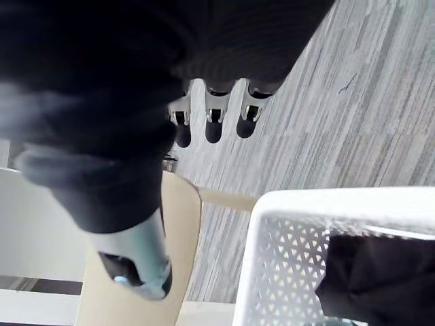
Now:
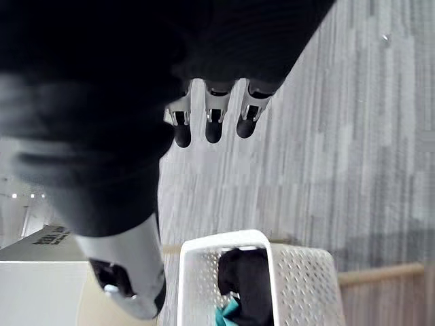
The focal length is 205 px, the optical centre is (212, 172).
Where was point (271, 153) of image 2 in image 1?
[384, 85]
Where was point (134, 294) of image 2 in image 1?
on the gripper
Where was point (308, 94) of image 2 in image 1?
out of view
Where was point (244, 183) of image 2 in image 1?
[320, 130]
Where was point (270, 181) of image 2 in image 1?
[370, 129]
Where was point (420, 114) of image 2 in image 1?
out of view
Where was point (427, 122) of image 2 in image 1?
out of view
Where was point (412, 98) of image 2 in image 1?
out of view
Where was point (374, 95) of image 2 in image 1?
out of view
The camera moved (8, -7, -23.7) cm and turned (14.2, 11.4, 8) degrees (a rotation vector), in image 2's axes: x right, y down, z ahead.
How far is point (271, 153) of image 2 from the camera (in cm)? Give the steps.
Match in image 1: (384, 85)
Lens distortion: small
Corrected for the turn = (384, 85) rotated by (-14.2, -11.4, -8) degrees = (307, 131)
Shift in x = 307 - 271 = 36 px
Pixels from centre = 307 - 212 = 95 px
Depth = (focal length * move right - pixels from centre * move ahead) / shift = (205 * 8 - 95 * (-23.7)) / 36 = (1640 - (-2251.5)) / 36 = 3891.5 / 36 = 108.1 cm
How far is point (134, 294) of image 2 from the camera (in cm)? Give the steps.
Match in image 1: it moves with the camera, so can't triangulate
Depth ~ 7.2 cm
